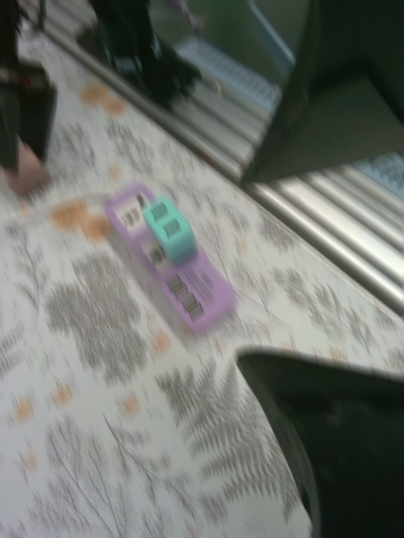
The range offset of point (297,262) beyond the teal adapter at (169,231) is fifty-nine millimetres.
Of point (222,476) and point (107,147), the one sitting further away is point (107,147).
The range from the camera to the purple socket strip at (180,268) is two hundred ninety millimetres.
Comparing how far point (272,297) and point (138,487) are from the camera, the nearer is point (138,487).
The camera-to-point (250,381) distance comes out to one hundred twenty-four millimetres.
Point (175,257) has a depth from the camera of two hundred seventy-two millimetres.
